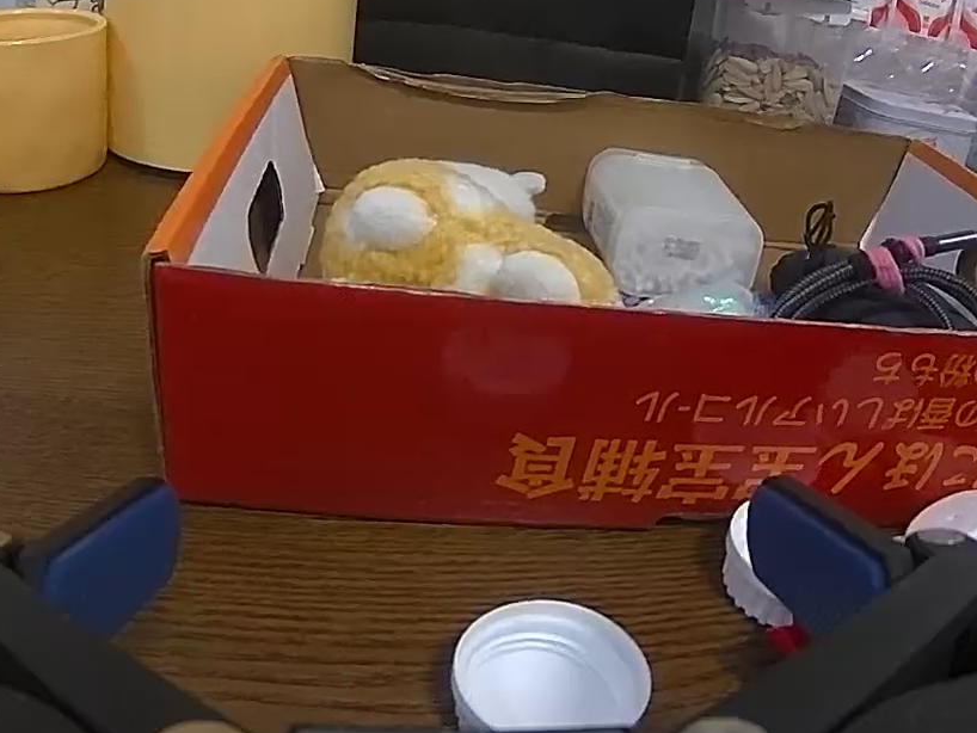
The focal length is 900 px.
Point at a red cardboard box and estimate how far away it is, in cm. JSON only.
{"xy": [590, 423], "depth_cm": 21.4}
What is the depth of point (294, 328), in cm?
19.7
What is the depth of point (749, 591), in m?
0.203
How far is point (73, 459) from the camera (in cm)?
23.3
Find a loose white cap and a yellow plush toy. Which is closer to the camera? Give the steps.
Loose white cap: pixel (551, 678), depth ~ 17.0 cm
Yellow plush toy: pixel (458, 238), depth ~ 27.4 cm
Compare the depths: 17.0 < 27.4
Closer to the camera: loose white cap
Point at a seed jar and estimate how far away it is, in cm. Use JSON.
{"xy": [770, 54], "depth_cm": 56.8}
